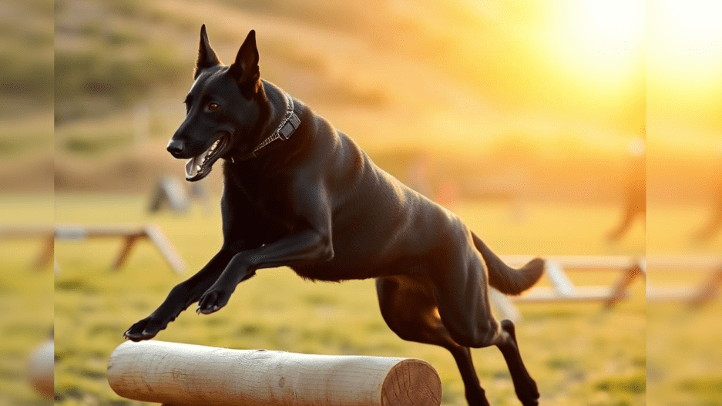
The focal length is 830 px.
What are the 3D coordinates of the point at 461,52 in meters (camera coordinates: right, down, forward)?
(2.59, -3.85, 21.42)

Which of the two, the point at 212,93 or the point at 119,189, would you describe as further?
the point at 119,189

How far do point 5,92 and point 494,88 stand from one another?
18912mm

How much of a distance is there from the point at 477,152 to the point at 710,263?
18071 mm

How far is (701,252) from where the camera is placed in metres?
2.12

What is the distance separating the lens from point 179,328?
650 cm

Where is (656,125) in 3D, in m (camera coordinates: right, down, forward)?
(0.78, -0.21, 2.23)

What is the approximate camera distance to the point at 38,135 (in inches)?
90.4

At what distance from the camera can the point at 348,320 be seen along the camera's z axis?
720 centimetres

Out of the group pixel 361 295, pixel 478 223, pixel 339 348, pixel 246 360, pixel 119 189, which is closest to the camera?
pixel 246 360

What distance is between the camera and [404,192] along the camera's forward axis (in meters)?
2.66

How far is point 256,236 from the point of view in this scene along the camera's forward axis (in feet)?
7.88

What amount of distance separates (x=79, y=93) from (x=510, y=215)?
36.6 feet

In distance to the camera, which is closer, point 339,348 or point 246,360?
point 246,360

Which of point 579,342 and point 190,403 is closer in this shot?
point 190,403

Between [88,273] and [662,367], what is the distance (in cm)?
758

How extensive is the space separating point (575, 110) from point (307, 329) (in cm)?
1405

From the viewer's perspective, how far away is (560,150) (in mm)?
19656

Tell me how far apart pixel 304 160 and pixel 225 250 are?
0.37m

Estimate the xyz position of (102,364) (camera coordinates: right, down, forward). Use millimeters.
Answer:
(-1726, 1077, 5562)

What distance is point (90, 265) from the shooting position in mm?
9430

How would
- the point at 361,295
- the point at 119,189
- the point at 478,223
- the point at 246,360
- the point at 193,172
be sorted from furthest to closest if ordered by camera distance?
the point at 119,189
the point at 478,223
the point at 361,295
the point at 246,360
the point at 193,172

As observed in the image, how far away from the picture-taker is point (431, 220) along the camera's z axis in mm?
2681
